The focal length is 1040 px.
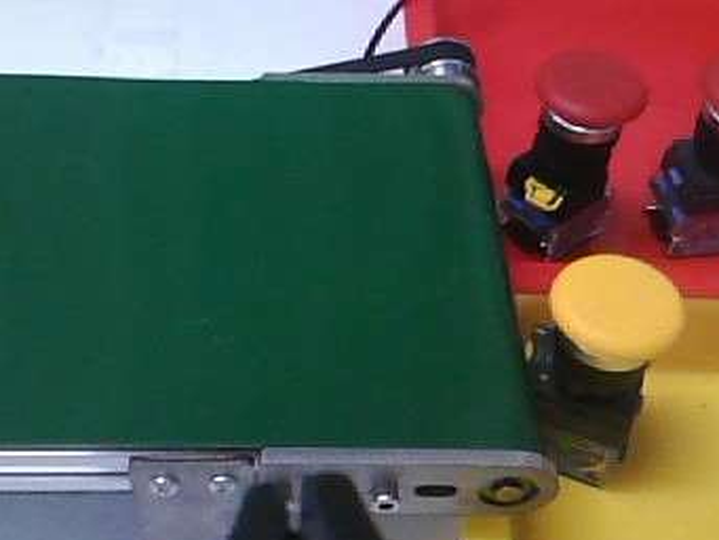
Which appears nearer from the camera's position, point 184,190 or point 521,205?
point 184,190

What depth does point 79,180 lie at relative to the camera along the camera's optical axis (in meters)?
0.33

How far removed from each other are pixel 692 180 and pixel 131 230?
209mm

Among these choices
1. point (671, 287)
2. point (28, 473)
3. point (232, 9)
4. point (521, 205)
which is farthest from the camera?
point (232, 9)

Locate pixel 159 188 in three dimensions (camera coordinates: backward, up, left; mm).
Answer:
(-328, 26, 64)

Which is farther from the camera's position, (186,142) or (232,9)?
(232,9)

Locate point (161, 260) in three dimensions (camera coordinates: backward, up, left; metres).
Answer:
(-0.310, 0.003, 0.060)

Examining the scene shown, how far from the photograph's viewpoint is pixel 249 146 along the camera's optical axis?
1.128 feet

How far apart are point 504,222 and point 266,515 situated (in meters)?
0.32

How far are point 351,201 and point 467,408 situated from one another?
82 mm

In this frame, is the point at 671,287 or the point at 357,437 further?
the point at 671,287

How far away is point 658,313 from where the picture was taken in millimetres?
301

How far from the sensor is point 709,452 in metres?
0.36

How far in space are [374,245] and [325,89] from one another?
7.3cm

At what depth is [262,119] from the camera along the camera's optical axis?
0.35m

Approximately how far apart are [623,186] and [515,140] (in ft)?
0.16

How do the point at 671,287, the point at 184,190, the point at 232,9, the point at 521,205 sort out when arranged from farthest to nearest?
the point at 232,9, the point at 521,205, the point at 184,190, the point at 671,287

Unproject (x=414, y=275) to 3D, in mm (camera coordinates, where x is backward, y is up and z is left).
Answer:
(-313, -2, -16)

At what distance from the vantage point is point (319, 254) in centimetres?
31.6

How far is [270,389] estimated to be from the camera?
0.28 m

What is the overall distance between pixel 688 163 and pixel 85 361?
0.774ft

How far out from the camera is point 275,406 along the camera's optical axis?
0.919 ft

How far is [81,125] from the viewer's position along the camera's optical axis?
344mm
